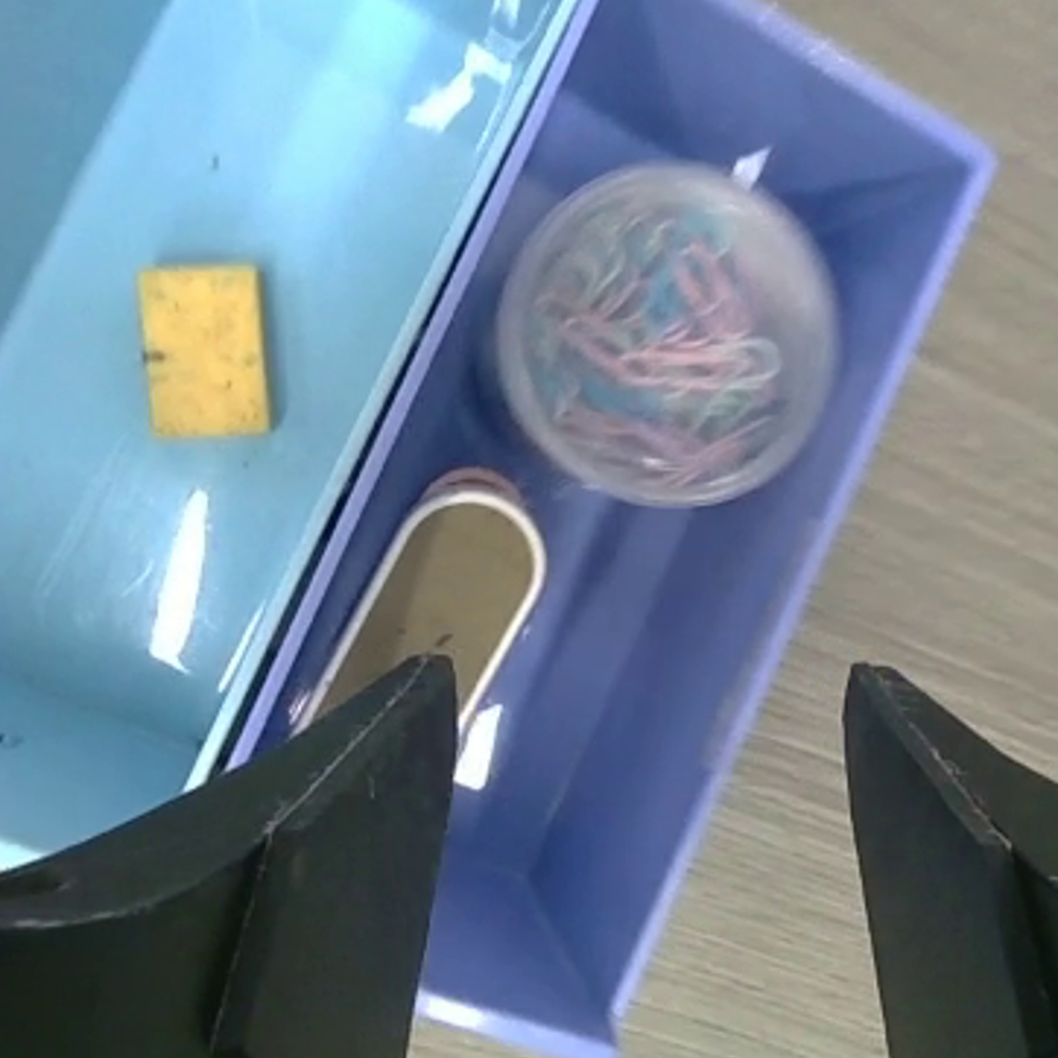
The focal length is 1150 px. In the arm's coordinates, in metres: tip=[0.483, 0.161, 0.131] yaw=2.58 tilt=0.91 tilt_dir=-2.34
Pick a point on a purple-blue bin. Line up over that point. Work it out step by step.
Purple-blue bin: at (626, 691)
Where the gripper would land: (532, 636)
Offset right in the picture ≈ 0.019 m
Offset up in the picture ≈ -0.012 m
Picture right, in the arm's axes = (cos(yaw), sin(yaw)) = (cos(2.58), sin(2.58)) = (-0.846, 0.533)
Picture up, in the arm's axes = (-sin(yaw), cos(yaw)) = (-0.533, -0.846)
Move = offset right × picture right + offset up × picture up = 0.019 × (-0.846, 0.533) + (-0.012) × (-0.533, -0.846) = (-0.010, 0.020) m
New position = tip + move = (0.483, 0.161) + (-0.010, 0.020) = (0.473, 0.181) m
Length of the move = √((-0.010)² + 0.020²) = 0.022 m
Lined up to begin with (within 0.02 m)? 0.022 ≥ 0.02, so no
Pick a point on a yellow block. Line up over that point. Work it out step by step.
Yellow block: at (206, 360)
Where the gripper would land: (532, 636)
Offset right in the picture ≈ -0.065 m
Offset up in the picture ≈ 0.053 m
Picture right, in the arm's axes = (cos(yaw), sin(yaw)) = (cos(2.58), sin(2.58)) = (-0.846, 0.533)
Picture up, in the arm's axes = (-sin(yaw), cos(yaw)) = (-0.533, -0.846)
Move = offset right × picture right + offset up × picture up = -0.065 × (-0.846, 0.533) + 0.053 × (-0.533, -0.846) = (0.027, -0.079) m
New position = tip + move = (0.483, 0.161) + (0.027, -0.079) = (0.510, 0.082) m
Length of the move = √(0.027² + (-0.079)²) = 0.083 m
Lined up to begin with (within 0.02 m)? 0.083 ≥ 0.02, so no
